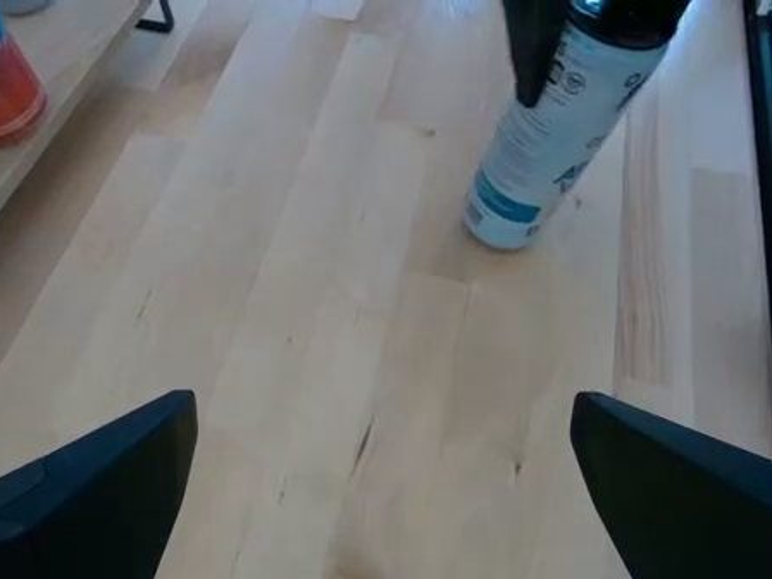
(1) If the gripper moves to the left, does it get farther from the white can at 550,136?
A. Yes
B. No
Solution: A
(2) Should the gripper be moved down or up in the picture so that it moves away from the white can at 550,136?
A. up
B. down
Solution: B
